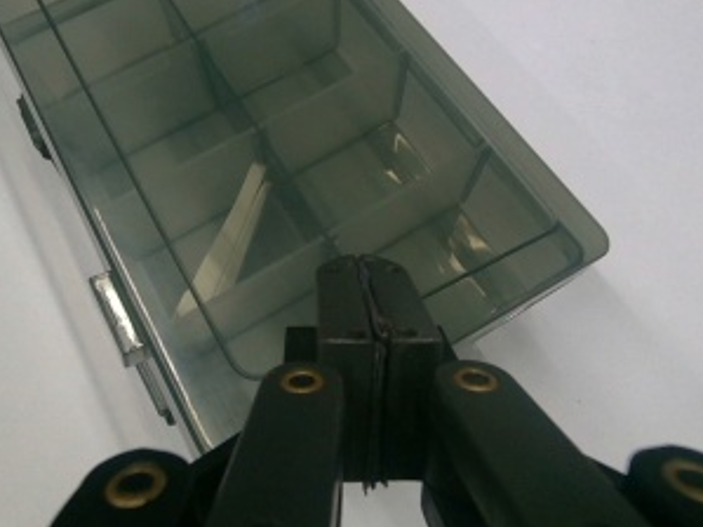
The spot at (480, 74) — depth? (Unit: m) Maybe 0.237 metres.
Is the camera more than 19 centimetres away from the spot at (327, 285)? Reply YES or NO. NO
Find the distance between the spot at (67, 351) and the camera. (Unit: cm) 18.8 centimetres.
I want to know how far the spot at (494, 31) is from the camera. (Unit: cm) 24.6 centimetres, roughly.
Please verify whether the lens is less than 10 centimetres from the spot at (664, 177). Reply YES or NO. NO
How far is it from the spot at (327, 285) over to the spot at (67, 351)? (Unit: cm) About 14.1 centimetres.
